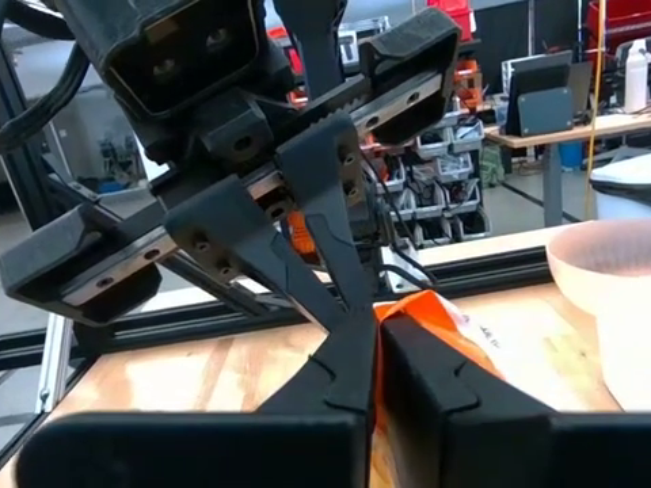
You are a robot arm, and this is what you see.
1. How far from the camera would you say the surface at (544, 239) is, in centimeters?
64.5 cm
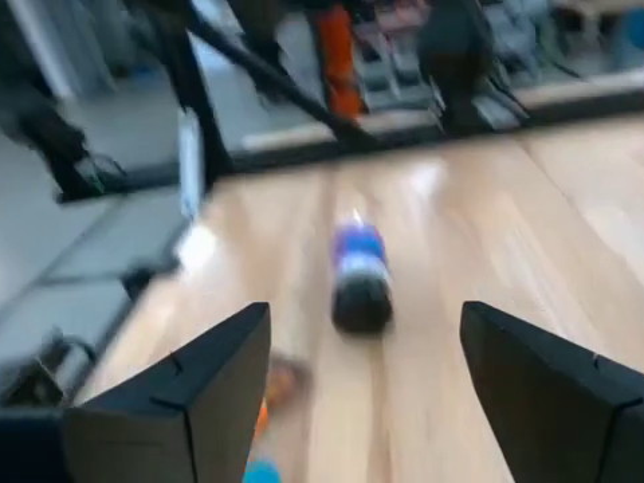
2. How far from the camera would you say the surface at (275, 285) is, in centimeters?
40.1 cm
